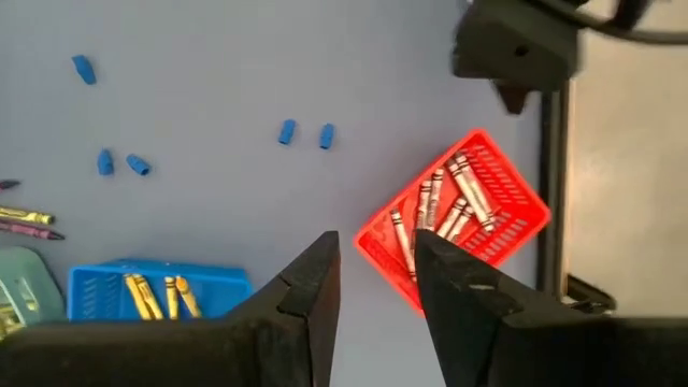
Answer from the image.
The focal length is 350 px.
in-plane offset from the tool axis to the blue basket near column 101, row 301:
left: 24cm; down: 16cm
fingers to the blue basket near column 101, row 301 forward along the tool axis:
17cm
planar gripper move to the yellow crayon near column 183, row 285:
left: 15cm; down: 12cm
gripper advance to level with the red basket near column 521, row 211:
22cm
TCP to the yellow crayon near column 183, row 285 along tool axis:
16cm
